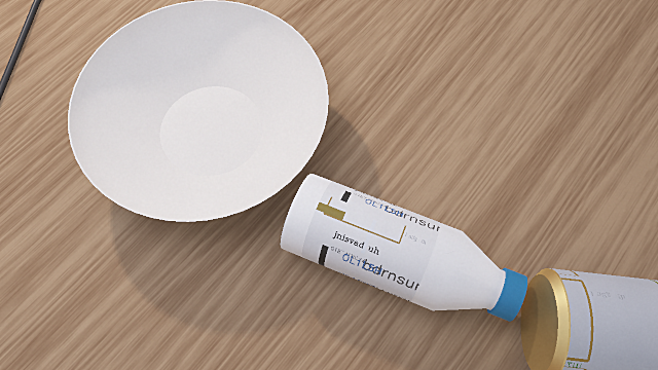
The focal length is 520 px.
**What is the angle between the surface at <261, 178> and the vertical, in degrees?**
54

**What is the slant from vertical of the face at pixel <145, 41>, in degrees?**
46

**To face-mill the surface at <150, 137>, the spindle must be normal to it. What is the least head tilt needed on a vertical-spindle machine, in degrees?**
31

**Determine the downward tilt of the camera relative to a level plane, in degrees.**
67

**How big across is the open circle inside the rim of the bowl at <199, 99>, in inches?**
6.9

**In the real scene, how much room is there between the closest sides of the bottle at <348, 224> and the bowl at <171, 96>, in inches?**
0.2

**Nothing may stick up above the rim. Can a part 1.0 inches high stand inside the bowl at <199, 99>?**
Yes

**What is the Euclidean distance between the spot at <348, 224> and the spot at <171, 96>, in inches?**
7.3

